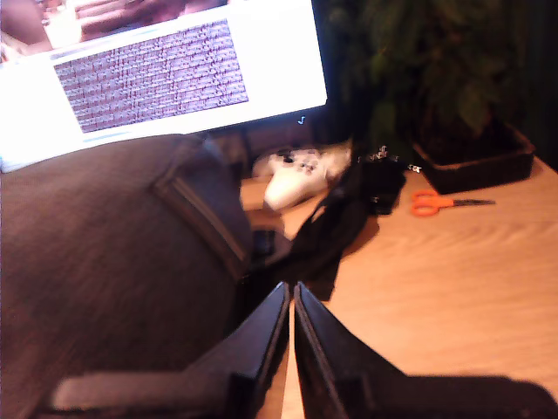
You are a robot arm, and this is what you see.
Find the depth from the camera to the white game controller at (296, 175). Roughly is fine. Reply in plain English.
The camera sees the white game controller at (296, 175) at a depth of 22 inches.
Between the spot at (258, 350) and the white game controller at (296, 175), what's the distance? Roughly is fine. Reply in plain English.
The direct distance between the spot at (258, 350) and the white game controller at (296, 175) works out to 19 inches.
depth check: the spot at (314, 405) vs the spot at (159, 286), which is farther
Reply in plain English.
Of the spot at (314, 405) and the spot at (159, 286), the camera is farther from the spot at (159, 286).
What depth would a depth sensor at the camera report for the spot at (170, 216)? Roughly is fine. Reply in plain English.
The camera's distance to the spot at (170, 216) comes out to 13 inches.
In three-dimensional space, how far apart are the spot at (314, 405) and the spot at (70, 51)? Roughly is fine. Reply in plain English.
The Euclidean distance from the spot at (314, 405) to the spot at (70, 51) measures 24 inches.
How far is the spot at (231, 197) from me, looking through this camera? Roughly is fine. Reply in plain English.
Seen from the camera, the spot at (231, 197) lies at a depth of 16 inches.
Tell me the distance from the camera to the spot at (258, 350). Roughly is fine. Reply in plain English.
The spot at (258, 350) appears at a camera distance of 3 inches.
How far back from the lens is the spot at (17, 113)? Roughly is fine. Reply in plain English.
Seen from the camera, the spot at (17, 113) lies at a depth of 24 inches.
